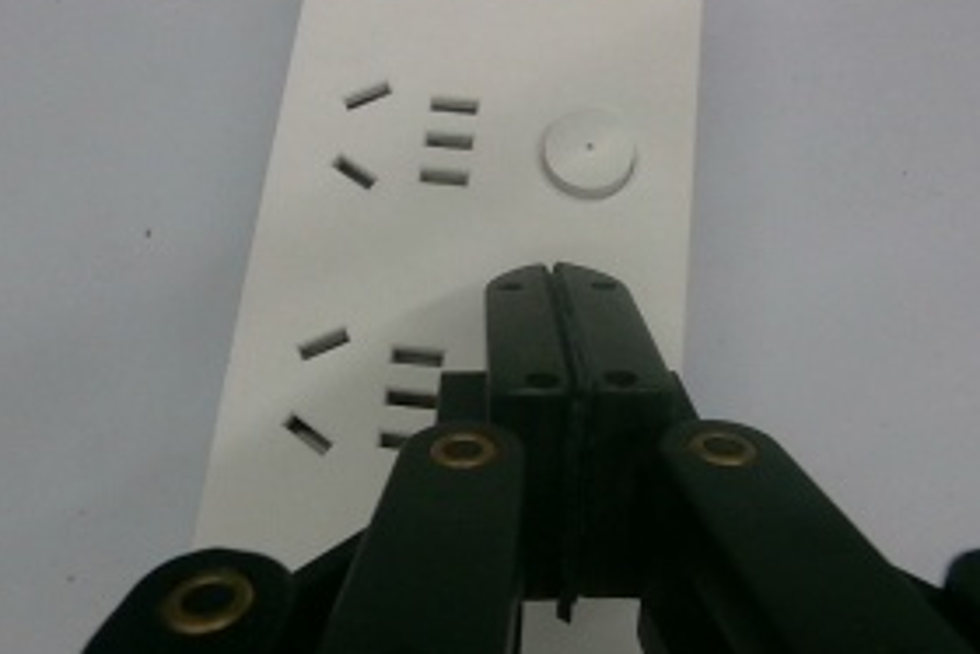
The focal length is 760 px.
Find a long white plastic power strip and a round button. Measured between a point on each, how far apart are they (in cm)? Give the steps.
Long white plastic power strip: at (484, 152), depth ≈ 11.9 cm
Round button: at (586, 138), depth ≈ 11.8 cm
Offset in the image plane ≈ 1.6 cm
Depth offset = 11.9 - 11.8 = 0.1 cm
Total distance = sqrt(offset in the image plane^2 + depth offset^2) = sqrt(1.6^2 + 0.1^2) = 1.6 cm
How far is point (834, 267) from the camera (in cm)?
14.9
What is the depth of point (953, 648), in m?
0.053
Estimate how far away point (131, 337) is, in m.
0.147
